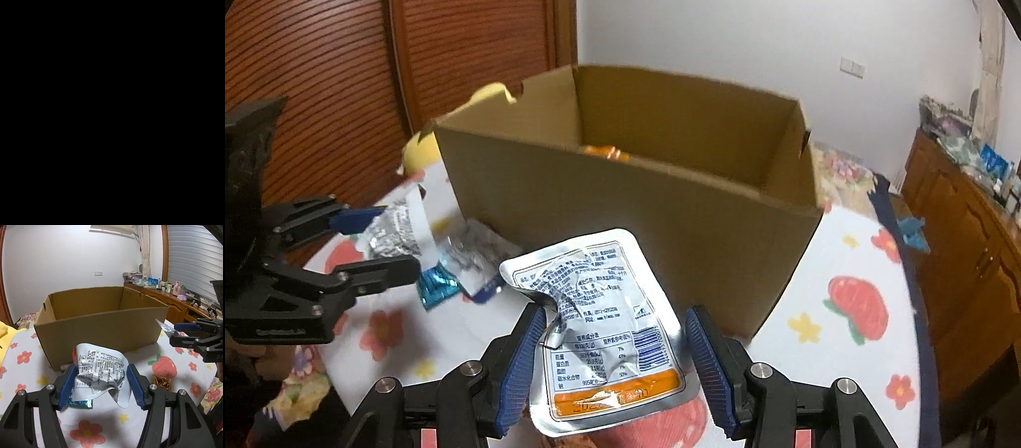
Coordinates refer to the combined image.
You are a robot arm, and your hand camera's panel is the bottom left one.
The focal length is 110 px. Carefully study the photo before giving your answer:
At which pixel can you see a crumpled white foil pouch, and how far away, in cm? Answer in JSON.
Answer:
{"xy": [100, 369], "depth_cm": 9.7}

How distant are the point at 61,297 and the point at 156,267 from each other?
2.089 meters

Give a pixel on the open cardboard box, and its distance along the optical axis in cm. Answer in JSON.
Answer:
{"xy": [100, 331], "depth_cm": 18.8}

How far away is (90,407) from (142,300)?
1.071 ft

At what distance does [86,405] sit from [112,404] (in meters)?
0.045

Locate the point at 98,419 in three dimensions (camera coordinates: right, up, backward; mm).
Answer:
(-18, -137, -134)

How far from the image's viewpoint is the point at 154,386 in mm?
75

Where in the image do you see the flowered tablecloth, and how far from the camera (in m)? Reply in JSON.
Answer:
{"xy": [23, 376], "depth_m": 0.171}

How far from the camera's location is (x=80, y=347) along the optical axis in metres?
0.112

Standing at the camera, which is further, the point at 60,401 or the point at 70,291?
the point at 70,291

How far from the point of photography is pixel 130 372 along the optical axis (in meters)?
0.103

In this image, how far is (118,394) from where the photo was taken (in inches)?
3.72

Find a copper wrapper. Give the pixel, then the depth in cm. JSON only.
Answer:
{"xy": [162, 380], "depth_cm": 18.3}

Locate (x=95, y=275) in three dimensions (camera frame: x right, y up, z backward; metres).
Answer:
(-0.281, 1.215, -1.805)

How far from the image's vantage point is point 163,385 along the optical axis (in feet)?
0.597

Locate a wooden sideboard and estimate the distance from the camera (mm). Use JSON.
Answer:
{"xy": [177, 307], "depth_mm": 1152}

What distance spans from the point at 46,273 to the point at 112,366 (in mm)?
2062

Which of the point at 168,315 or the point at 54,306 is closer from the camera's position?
the point at 54,306

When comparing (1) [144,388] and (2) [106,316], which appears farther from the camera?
(2) [106,316]

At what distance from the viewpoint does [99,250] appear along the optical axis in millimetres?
1522

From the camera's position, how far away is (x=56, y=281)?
1542 millimetres

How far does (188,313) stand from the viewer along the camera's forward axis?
1035 mm
